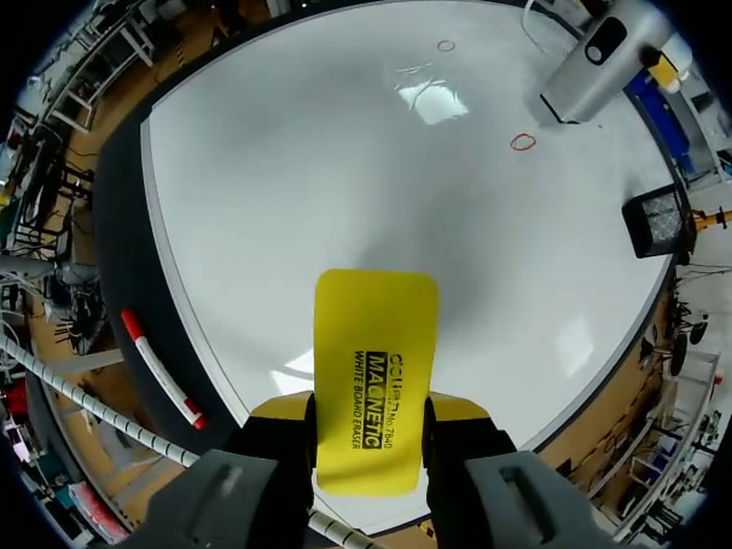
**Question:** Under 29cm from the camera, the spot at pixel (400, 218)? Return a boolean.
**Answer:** true

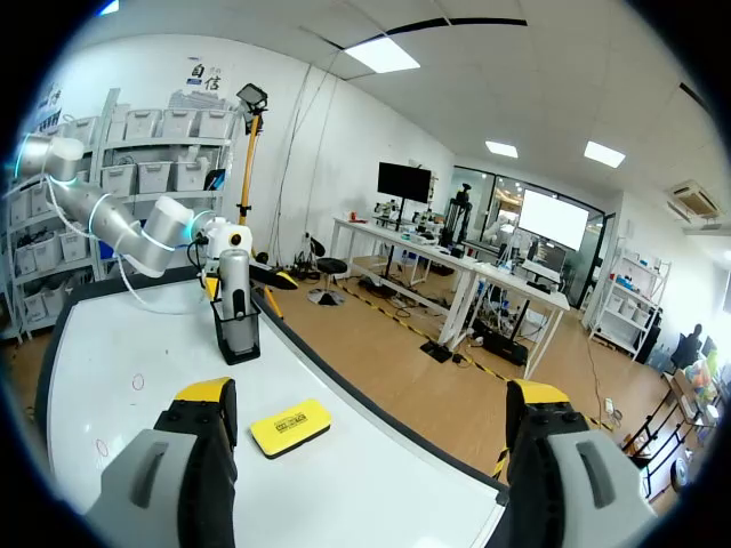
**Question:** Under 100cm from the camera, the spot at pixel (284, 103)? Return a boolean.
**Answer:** false

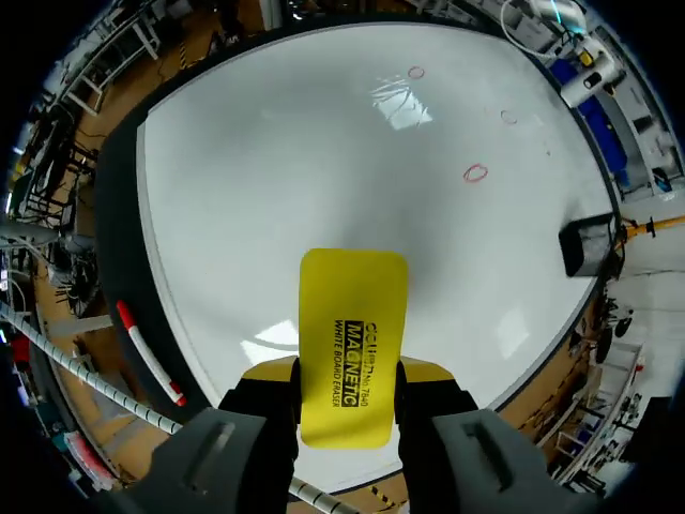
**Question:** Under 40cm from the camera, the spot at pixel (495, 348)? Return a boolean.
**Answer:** true

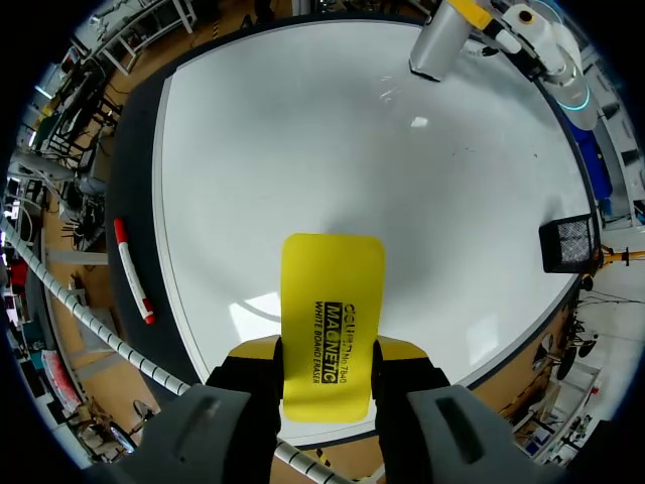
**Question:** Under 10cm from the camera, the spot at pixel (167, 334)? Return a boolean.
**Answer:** false

